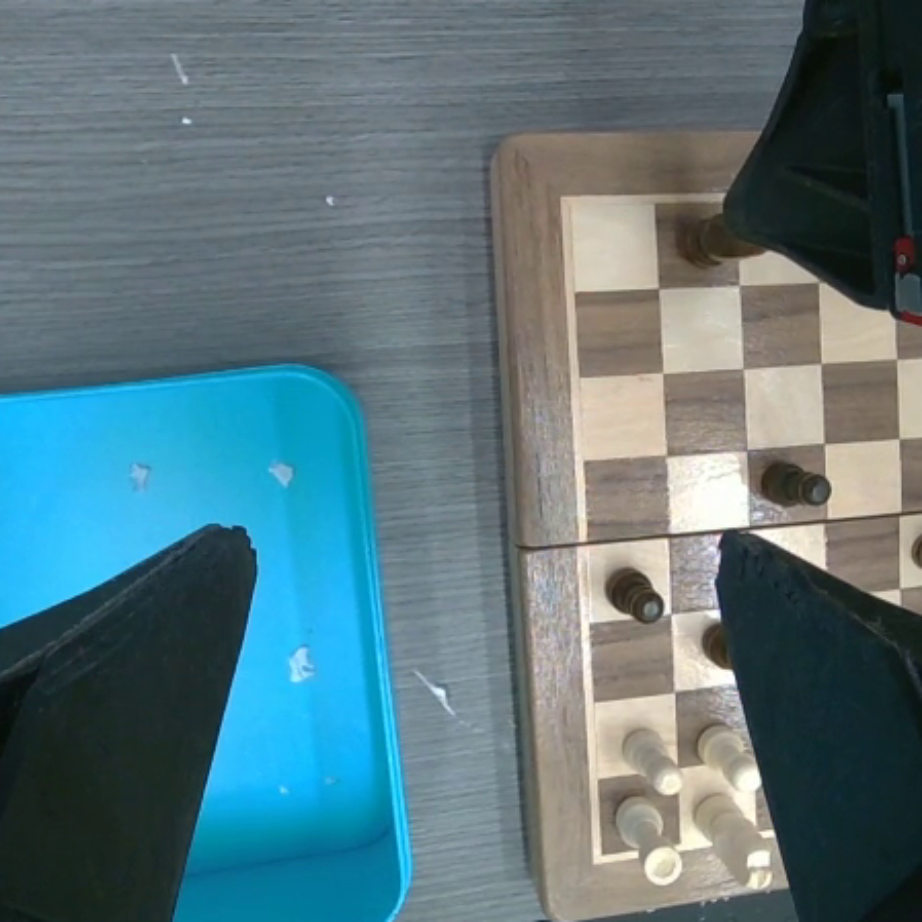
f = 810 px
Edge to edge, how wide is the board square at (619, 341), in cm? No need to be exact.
3 cm.

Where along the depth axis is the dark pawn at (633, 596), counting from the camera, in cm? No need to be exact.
27 cm.

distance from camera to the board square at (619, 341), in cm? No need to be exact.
28 cm.

